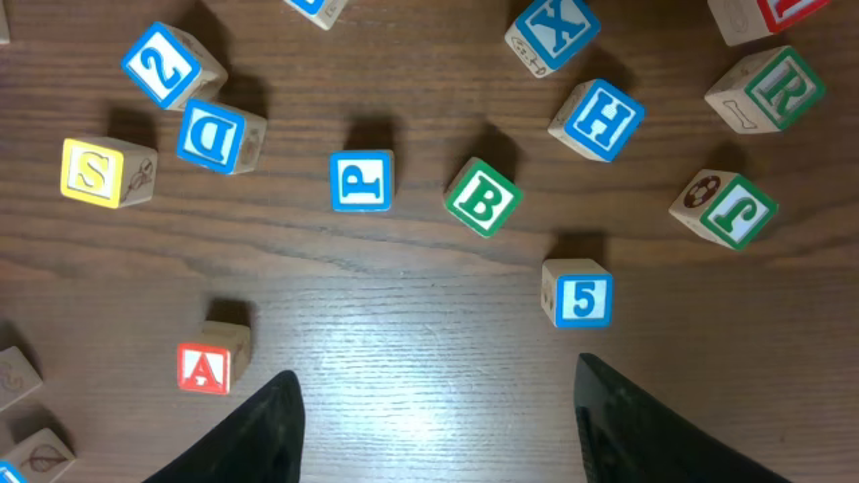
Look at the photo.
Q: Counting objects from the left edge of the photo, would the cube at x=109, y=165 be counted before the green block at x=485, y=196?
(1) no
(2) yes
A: 2
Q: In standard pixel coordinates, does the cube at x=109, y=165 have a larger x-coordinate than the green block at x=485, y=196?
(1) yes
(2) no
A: 2
